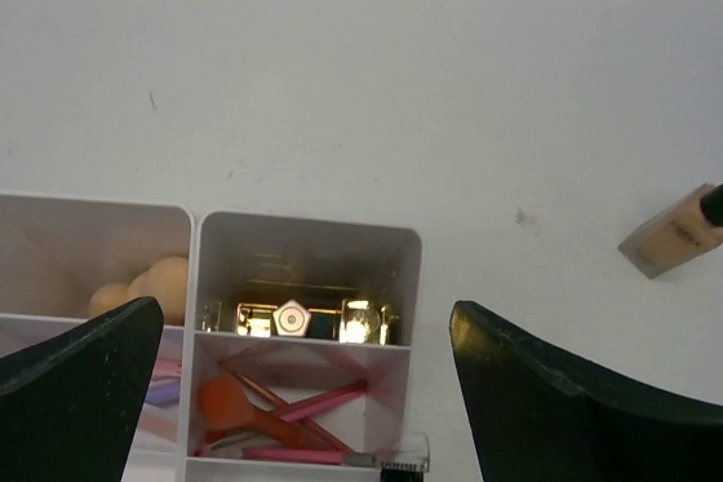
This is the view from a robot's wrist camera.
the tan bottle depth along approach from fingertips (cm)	12.0
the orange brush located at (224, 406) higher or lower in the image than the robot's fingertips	lower
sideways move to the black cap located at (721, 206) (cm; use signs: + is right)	+23.0
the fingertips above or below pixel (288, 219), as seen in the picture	below
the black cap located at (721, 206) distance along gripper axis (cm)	11.9
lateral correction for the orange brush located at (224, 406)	left
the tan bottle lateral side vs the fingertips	right
